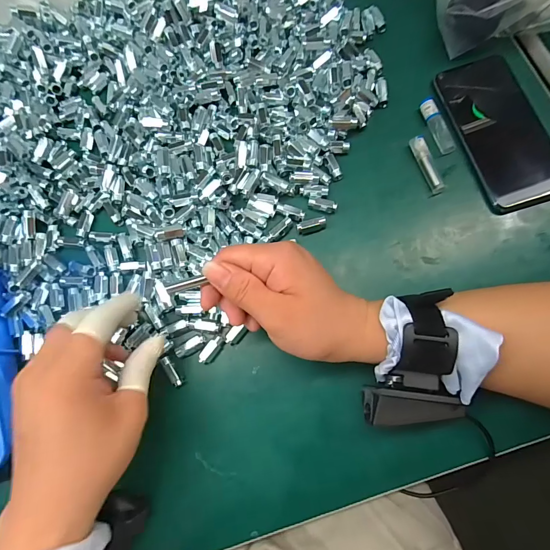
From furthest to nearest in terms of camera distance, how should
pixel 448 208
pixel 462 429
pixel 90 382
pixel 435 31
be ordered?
1. pixel 435 31
2. pixel 448 208
3. pixel 462 429
4. pixel 90 382

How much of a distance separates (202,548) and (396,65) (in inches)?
18.88

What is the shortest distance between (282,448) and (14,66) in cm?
47.5

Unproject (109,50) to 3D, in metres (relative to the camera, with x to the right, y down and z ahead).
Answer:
(-0.184, -0.250, 0.384)

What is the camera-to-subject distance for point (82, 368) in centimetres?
21.9

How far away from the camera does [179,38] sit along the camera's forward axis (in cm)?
35.5

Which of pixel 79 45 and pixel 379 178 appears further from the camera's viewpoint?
pixel 79 45

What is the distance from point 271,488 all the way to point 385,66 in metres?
0.42

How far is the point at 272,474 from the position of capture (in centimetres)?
27.8

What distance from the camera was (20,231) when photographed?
340mm

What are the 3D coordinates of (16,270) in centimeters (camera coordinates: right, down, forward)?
(-24.6, -0.4, 32.7)

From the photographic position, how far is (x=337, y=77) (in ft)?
1.07

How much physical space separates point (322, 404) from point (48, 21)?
19.52 inches

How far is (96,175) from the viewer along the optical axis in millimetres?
349

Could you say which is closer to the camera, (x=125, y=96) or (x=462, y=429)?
(x=462, y=429)

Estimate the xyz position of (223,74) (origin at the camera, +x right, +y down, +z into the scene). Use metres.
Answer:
(-0.054, -0.210, 0.360)

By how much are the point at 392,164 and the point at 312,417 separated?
247mm

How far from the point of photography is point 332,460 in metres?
0.28

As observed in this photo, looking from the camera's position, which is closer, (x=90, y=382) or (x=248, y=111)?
(x=90, y=382)

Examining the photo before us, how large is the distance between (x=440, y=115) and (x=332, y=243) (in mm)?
161

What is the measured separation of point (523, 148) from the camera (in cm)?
31.2

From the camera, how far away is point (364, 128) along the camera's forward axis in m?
0.34

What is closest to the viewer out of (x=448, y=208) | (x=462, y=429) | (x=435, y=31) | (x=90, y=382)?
(x=90, y=382)
